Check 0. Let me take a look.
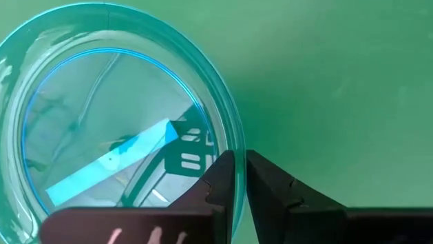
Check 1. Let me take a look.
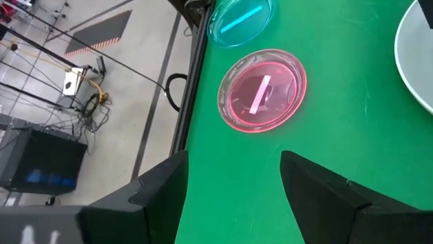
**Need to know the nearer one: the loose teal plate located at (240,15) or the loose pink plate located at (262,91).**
loose pink plate

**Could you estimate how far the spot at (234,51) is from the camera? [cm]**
46.0

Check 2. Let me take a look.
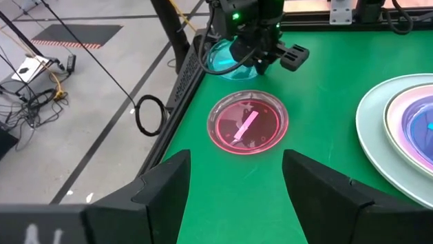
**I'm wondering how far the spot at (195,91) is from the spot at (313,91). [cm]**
26.6

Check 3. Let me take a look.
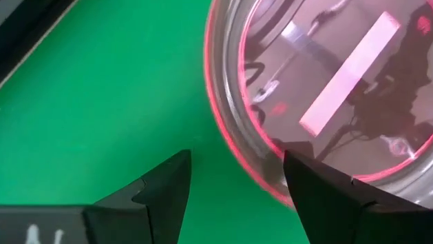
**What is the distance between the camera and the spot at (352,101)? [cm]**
11.6

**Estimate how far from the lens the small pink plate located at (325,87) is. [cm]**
11.4

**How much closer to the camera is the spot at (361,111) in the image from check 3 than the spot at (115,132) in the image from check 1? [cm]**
202.3

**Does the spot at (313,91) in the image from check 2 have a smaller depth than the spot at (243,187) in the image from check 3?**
nope

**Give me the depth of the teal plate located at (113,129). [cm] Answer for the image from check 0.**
12.4

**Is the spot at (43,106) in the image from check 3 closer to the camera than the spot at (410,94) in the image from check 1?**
yep

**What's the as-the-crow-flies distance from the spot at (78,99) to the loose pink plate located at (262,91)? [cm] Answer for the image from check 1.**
283.6

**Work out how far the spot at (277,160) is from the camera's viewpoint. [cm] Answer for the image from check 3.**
11.3

